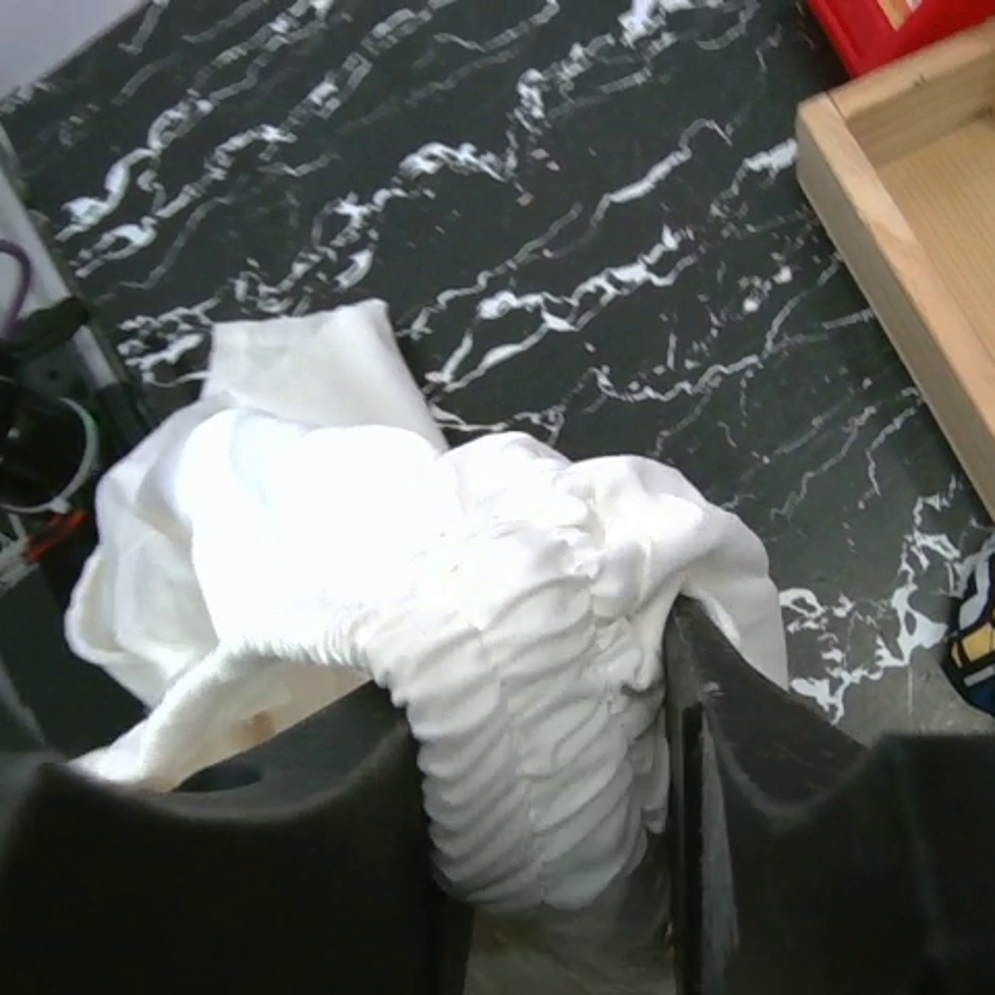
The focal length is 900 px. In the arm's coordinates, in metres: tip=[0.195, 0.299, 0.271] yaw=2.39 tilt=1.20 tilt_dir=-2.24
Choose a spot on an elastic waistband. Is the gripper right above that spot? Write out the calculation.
Elastic waistband: at (544, 726)
Spot straight below the gripper: (578, 613)
Error right in the image ~ 0.004 m
Error up in the image ~ -0.021 m
Image right, in the arm's axes = (cos(yaw), sin(yaw)) = (cos(2.39), sin(2.39)) = (-0.731, 0.683)
Image up, in the arm's axes = (-sin(yaw), cos(yaw)) = (-0.683, -0.731)
Move = error right * image right + error up * image up = 0.004 * (-0.731, 0.683) + (-0.021) * (-0.683, -0.731) = (0.011, 0.018) m
Target = tip + move = (0.195, 0.299) + (0.011, 0.018) = (0.206, 0.317) m
Distance to move = sqrt(0.011**2 + 0.018**2) = 0.021 m
Lined up (within 0.02 m)? 0.021 >= 0.02, so no
